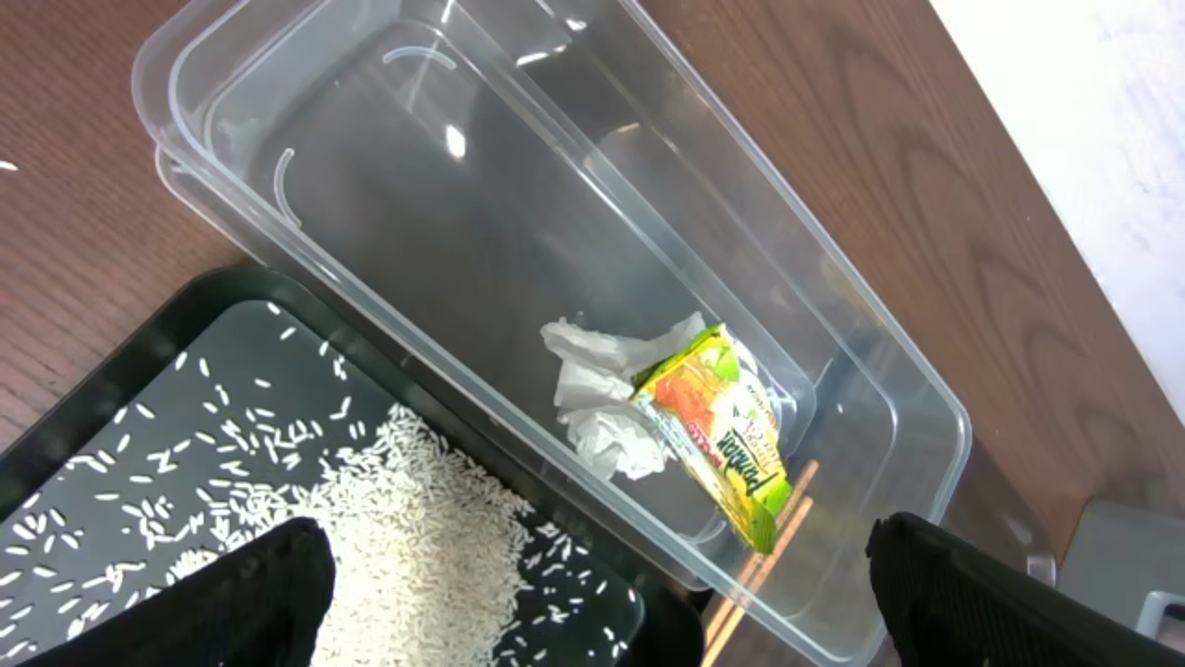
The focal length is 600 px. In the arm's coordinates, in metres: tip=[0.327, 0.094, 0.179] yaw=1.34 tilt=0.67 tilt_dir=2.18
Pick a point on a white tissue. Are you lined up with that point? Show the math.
White tissue: at (619, 447)
Where the gripper would land if it went straight down: (392, 420)
Error right in the image ≈ 0.089 m
Error up in the image ≈ -0.012 m
Image right, in the arm's axes = (cos(yaw), sin(yaw)) = (cos(1.34), sin(1.34)) = (0.229, 0.973)
Image up, in the arm's axes = (-sin(yaw), cos(yaw)) = (-0.973, 0.229)
Move = error right × image right + error up × image up = 0.089 × (0.229, 0.973) + (-0.012) × (-0.973, 0.229) = (0.032, 0.084) m
Target = tip + move = (0.327, 0.094) + (0.032, 0.084) = (0.359, 0.178) m
Distance to move = √(0.032² + 0.084²) = 0.090 m
Lined up (within 0.02 m)? 0.090 ≥ 0.02, so no
